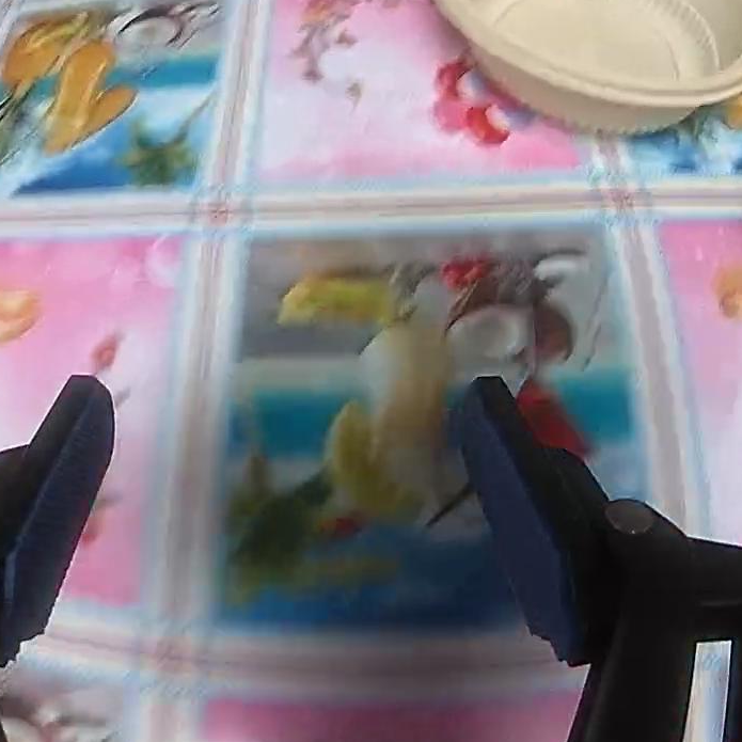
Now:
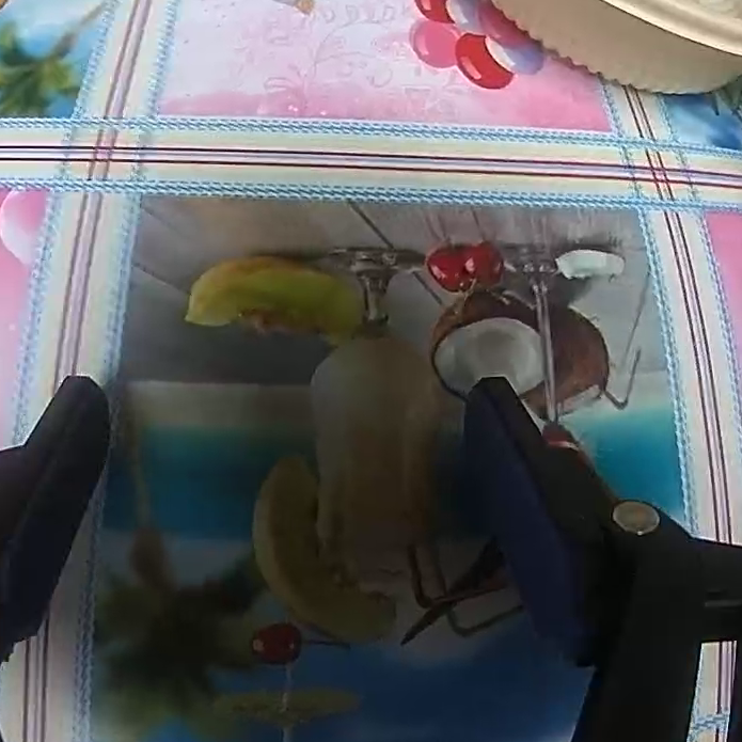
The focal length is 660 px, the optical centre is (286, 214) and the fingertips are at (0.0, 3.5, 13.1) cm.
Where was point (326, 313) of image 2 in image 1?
[371, 310]
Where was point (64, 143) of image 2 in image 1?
[190, 204]
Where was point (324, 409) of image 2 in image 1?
[371, 373]
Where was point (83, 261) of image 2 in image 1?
[212, 283]
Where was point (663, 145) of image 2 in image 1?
[627, 175]
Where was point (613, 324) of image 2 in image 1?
[579, 307]
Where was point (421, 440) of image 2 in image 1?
[438, 390]
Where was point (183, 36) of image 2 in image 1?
[268, 122]
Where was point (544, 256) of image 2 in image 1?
[526, 264]
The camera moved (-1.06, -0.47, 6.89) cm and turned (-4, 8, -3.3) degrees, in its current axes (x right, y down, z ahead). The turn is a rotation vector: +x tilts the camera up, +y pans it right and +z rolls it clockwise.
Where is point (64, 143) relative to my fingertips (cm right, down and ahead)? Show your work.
Match in image 1: (190, 204)
Lens distortion: too large to triangulate
Depth ≈ 15.5 cm
Right of the camera ≈ -5.5 cm
Down from the camera ≈ -1.7 cm
From the fingertips = (right, down, depth) - fingertips = (-5.5, -1.7, 15.5) - (0.0, 3.5, 13.1) = (-5.5, -5.2, 2.4) cm
Would closing now pinch that exact spot? no
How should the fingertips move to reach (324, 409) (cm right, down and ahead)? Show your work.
Match in image 1: (371, 373)
Lens distortion: small
With the camera's turn undone = (371, 373) rotated by (4, -8, 3.3) degrees = (270, 326)
Shift in y = 326 - 409 = -83 px
Pixels from centre = 326 - 214 = 112 px
Depth = (focal length · move down - pixels from centre · move ahead) / shift = (660 · (-0.47) - 112 · 6.89) / (-83) = (-310.2 - 771.68) / (-83) = -1081.88 / (-83) = 13.0 cm
Right of the camera ≈ 0.8 cm
Down from the camera ≈ 4.0 cm
From the fingertips = (right, down, depth) - fingertips = (0.8, 4.0, 13.0) - (0.0, 3.5, 13.1) = (0.8, 0.5, -0.1) cm
Would closing now pinch that exact spot? yes
